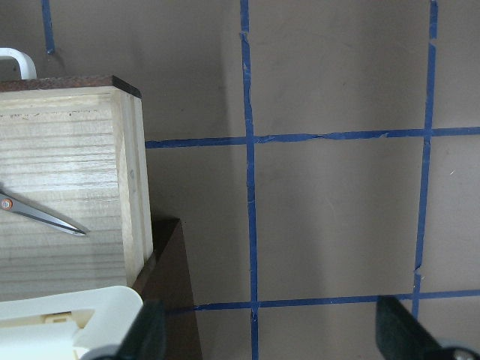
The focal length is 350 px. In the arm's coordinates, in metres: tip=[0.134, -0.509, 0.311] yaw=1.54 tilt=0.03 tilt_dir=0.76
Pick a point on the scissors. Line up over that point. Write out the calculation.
Scissors: pixel (9, 204)
Where the gripper would land: (245, 191)
Gap right in the image ≈ -0.239 m
Gap up in the image ≈ 0.016 m (as if seen from straight overhead; perspective puts the point's pixel below the landing spot)
Image right, in the arm's axes = (cos(yaw), sin(yaw)) = (cos(1.54), sin(1.54)) = (0.031, 1.000)
Image up, in the arm's axes = (-sin(yaw), cos(yaw)) = (-1.000, 0.031)
Move = gap right × image right + gap up × image up = -0.239 × (0.031, 1.000) + 0.016 × (-1.000, 0.031) = (-0.023, -0.239) m
Target = tip + move = (0.134, -0.509) + (-0.023, -0.239) = (0.111, -0.748) m
Distance to move = √((-0.023)² + (-0.239)²) = 0.240 m
Lined up to begin with (within 0.02 m)? 0.240 ≥ 0.02, so no
